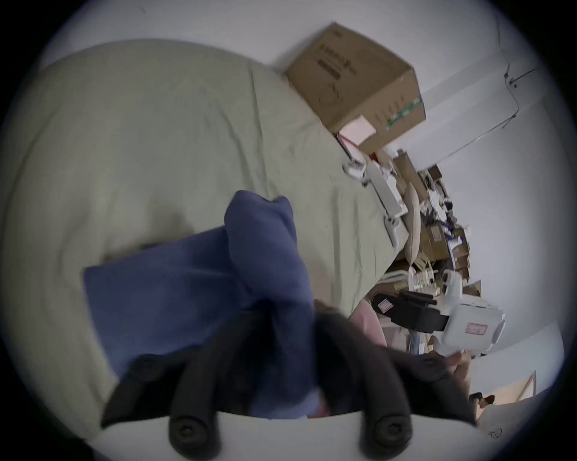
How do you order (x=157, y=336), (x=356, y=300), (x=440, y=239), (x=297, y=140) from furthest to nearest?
(x=440, y=239) > (x=297, y=140) > (x=356, y=300) > (x=157, y=336)

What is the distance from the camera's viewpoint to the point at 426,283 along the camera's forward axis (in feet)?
2.11

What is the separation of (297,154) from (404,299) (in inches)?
14.62

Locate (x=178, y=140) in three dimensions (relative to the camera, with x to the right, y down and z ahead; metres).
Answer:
(-0.169, -0.140, 0.202)

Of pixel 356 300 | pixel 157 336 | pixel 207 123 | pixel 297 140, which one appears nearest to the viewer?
pixel 157 336

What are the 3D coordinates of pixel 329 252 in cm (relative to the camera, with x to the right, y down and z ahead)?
(7.7, 4.0, 31.6)

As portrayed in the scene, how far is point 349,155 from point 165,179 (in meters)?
0.68

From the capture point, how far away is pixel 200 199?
0.650 feet

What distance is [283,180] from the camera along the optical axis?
313 mm

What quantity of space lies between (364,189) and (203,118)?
566mm

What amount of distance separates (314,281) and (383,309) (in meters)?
0.12

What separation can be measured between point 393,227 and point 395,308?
0.47 meters

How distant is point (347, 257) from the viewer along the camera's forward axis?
34.8 centimetres

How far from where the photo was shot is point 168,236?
0.522 feet

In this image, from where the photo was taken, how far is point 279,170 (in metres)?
0.32

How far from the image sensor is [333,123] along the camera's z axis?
2.071 ft

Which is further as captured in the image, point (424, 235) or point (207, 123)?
point (424, 235)

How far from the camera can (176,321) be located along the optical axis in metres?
0.10

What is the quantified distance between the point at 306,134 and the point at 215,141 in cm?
33.0

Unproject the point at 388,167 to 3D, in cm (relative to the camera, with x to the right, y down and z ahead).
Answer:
(51.7, -33.0, 75.5)

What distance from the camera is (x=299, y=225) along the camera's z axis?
29.1 centimetres

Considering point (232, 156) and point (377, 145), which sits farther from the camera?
point (377, 145)

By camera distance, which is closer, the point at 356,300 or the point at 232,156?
the point at 232,156
